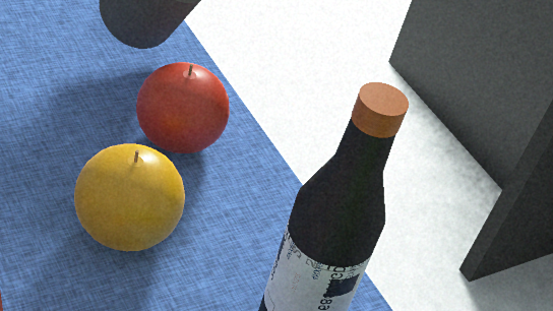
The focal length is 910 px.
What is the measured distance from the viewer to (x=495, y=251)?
169.2 centimetres

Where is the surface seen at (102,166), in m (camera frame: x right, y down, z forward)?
(-0.126, 0.008, 0.660)

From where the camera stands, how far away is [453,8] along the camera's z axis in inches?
78.06

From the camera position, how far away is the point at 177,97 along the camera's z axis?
74.1 centimetres

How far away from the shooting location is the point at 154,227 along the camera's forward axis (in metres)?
0.66

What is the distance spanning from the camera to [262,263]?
2.358 feet

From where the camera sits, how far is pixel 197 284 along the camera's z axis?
27.14 inches

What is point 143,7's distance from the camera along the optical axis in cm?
80.1

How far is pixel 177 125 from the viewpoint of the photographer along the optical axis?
74.3cm
